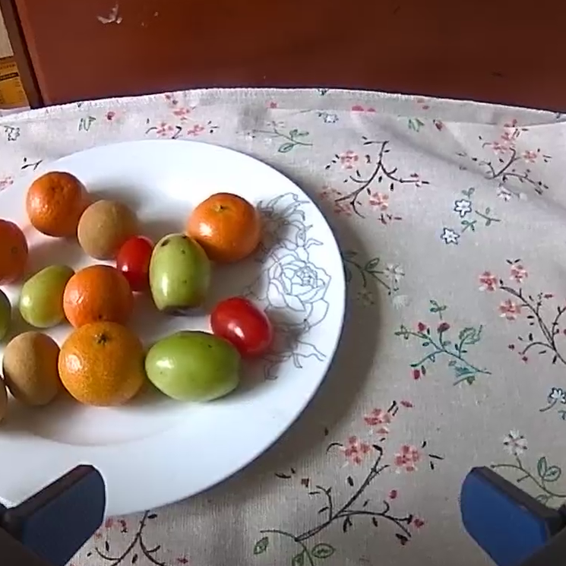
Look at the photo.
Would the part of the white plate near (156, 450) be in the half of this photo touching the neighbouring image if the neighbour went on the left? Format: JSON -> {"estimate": "yes"}
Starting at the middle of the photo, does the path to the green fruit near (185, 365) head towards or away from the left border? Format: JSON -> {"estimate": "towards"}
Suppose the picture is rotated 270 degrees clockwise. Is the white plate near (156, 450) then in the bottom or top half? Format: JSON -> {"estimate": "bottom"}
